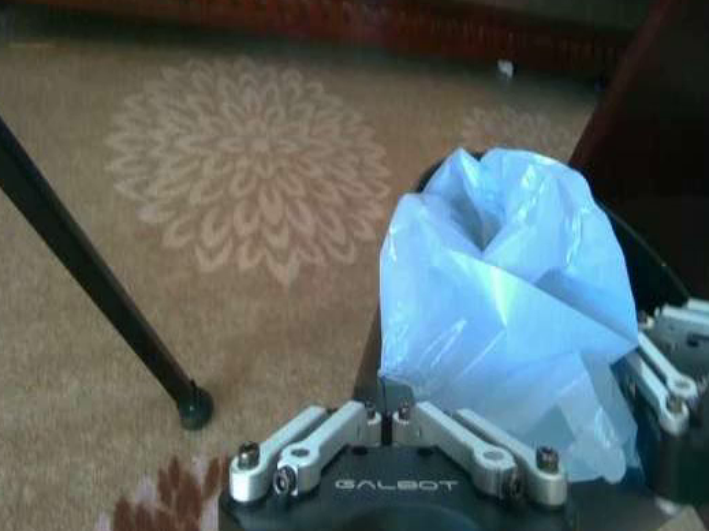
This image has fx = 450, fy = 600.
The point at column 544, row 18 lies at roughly 0.970 m from the camera.
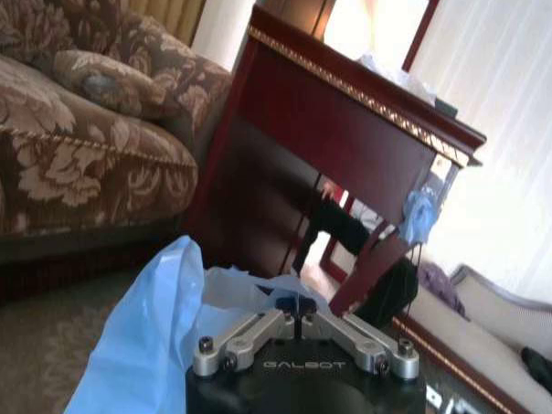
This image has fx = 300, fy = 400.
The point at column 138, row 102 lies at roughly 1.071 m from the camera.
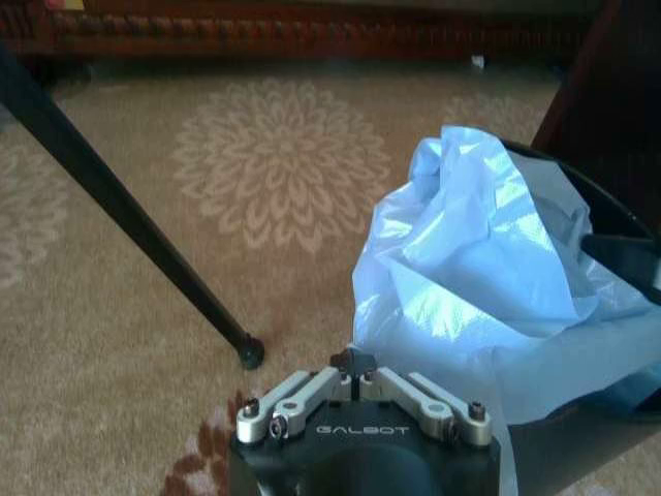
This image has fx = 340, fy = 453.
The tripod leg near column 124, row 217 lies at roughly 0.267 m from the camera.
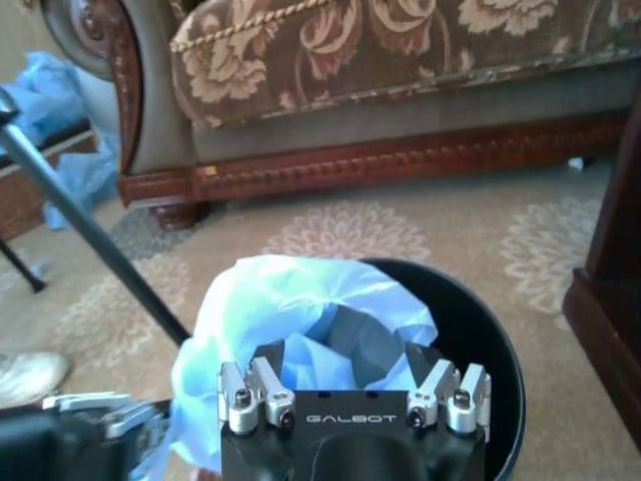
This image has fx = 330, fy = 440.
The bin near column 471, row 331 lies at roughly 0.321 m from the camera.
